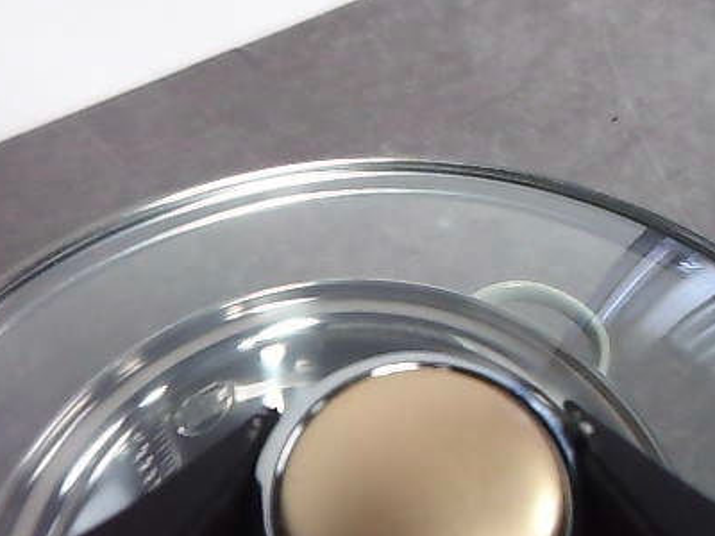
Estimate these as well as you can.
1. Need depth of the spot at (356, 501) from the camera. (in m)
Around 0.105 m.
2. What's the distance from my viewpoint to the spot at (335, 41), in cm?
About 74.0 cm from the camera.
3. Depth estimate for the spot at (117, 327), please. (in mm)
Roughly 190 mm from the viewpoint.
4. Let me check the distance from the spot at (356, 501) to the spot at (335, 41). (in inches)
26.7 in or so.
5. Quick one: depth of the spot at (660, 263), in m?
Close to 0.204 m.
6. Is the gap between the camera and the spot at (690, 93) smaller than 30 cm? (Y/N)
N
